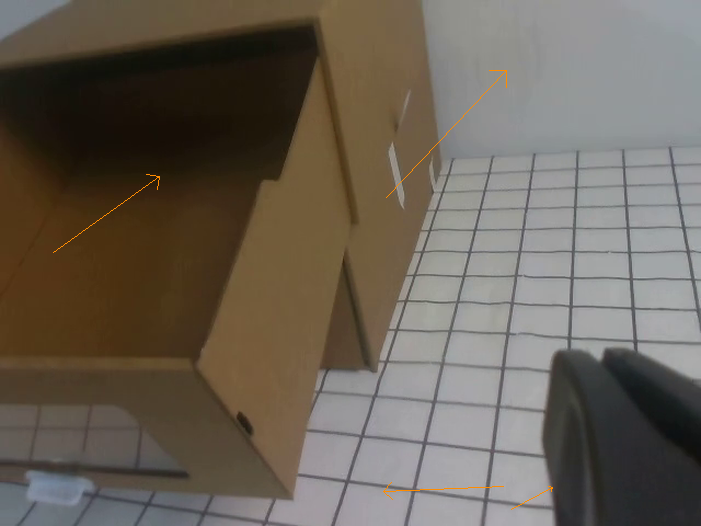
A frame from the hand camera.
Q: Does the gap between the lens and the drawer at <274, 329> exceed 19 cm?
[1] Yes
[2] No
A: 1
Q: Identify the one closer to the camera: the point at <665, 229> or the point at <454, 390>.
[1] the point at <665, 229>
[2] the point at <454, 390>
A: 2
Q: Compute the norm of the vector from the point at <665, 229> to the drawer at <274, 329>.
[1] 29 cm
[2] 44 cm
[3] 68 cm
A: 2
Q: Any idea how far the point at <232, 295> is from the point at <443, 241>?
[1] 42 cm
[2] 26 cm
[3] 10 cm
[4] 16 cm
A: 1
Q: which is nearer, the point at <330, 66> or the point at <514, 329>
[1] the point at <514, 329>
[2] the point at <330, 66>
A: 2
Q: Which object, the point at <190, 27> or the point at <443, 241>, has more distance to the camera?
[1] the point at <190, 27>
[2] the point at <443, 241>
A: 2
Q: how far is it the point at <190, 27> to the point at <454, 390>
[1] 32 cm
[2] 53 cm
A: 1
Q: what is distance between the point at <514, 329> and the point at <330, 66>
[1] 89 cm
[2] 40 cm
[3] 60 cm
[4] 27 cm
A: 4
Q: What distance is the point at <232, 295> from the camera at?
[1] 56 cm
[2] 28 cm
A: 2
